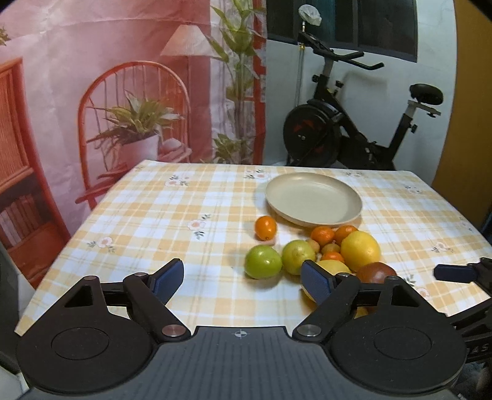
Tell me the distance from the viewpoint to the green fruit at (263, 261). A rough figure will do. 11 inches.
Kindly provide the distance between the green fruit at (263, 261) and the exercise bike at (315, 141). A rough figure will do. 52 inches.
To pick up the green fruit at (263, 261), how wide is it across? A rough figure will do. 2 inches.
